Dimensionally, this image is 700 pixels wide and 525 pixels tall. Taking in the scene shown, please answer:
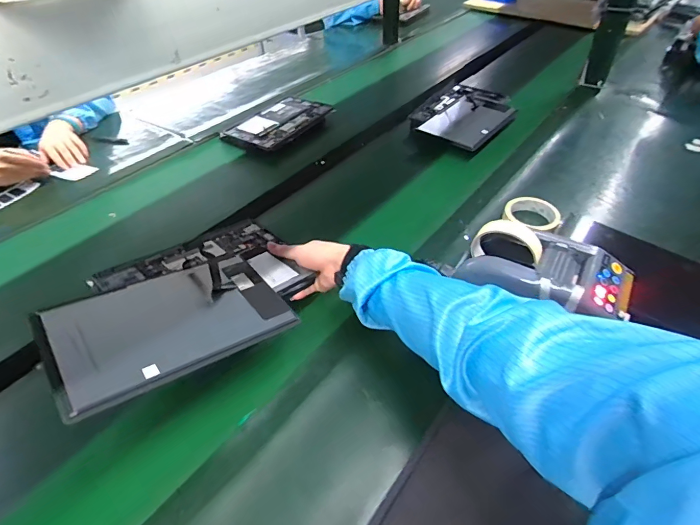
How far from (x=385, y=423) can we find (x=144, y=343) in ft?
0.977

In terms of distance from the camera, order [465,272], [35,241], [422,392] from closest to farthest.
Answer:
1. [422,392]
2. [465,272]
3. [35,241]

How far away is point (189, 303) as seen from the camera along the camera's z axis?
0.499 m

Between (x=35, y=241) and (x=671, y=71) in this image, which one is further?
(x=671, y=71)

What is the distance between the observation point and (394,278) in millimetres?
489

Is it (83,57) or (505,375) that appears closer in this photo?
(83,57)

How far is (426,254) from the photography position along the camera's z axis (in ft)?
2.507

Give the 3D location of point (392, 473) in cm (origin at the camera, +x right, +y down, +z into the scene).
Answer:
(4.9, 24.5, 47.3)

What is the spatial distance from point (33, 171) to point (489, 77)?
1.850 m

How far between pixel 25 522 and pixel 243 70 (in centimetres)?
136.1

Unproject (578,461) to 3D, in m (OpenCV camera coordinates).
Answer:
(0.158, 0.138, 0.282)

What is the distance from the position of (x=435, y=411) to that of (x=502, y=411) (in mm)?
178

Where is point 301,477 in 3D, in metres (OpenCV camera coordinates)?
(-0.056, 0.247, 0.467)

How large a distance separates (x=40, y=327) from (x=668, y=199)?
1.045 m

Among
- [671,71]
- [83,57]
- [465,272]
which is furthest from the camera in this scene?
[671,71]

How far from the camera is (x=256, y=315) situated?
49.6 centimetres

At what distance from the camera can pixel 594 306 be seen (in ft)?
1.512

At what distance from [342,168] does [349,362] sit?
0.415 metres

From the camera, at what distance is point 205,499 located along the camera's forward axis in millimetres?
449

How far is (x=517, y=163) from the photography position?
95.0 cm

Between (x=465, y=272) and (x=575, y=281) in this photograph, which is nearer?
(x=575, y=281)

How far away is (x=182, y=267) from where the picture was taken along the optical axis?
54.7cm

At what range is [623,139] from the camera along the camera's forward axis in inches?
39.57
